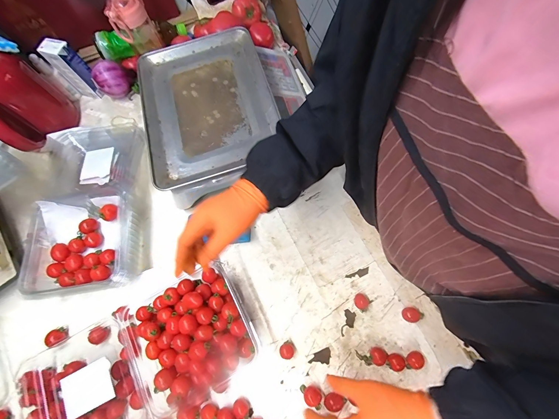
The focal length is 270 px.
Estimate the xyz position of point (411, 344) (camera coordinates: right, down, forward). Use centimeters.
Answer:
(20.9, 21.5, 43.2)

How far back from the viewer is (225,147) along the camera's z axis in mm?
474

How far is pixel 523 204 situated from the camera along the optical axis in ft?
0.483

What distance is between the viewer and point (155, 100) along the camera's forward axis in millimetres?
520

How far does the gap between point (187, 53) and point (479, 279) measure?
615 mm

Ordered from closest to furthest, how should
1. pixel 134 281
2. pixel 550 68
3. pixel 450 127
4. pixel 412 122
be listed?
pixel 550 68 → pixel 450 127 → pixel 412 122 → pixel 134 281

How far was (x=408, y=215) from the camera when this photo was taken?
24.8cm

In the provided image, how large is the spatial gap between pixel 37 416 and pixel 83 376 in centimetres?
11.4

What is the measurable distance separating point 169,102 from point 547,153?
0.548 meters

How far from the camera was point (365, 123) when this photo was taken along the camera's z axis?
0.260 meters

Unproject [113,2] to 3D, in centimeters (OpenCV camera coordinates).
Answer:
(-31.2, -38.9, 51.3)

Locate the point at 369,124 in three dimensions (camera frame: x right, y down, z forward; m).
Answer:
(0.084, -0.080, 0.254)

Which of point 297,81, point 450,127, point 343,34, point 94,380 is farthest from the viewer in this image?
point 297,81

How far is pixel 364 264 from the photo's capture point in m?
0.485

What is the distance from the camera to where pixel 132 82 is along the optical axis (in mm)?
659

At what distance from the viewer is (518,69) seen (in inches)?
5.86

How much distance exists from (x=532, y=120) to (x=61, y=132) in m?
0.760

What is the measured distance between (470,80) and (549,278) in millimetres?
129

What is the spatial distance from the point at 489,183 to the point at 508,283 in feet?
0.257

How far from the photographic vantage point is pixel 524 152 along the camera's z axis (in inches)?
6.21

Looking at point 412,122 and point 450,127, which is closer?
point 450,127

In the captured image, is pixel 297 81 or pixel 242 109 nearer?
pixel 242 109

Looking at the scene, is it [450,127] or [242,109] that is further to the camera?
[242,109]
